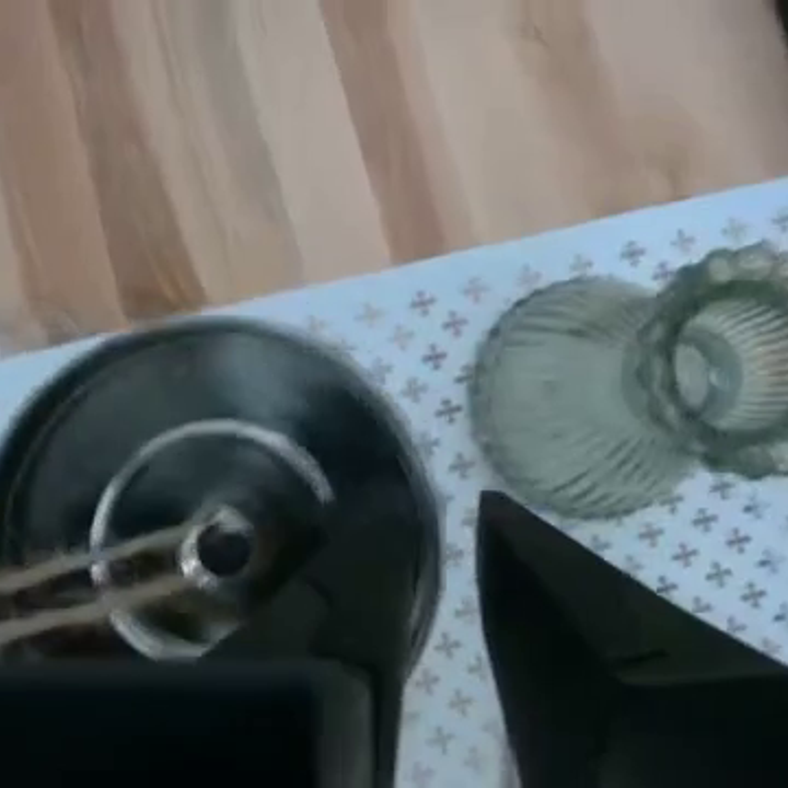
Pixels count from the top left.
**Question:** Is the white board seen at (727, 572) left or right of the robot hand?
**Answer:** right

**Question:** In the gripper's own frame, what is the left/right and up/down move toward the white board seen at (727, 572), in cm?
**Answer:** 8.9 centimeters right, 6.2 centimeters down

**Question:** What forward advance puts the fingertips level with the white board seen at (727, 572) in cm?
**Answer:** 7.5 centimeters

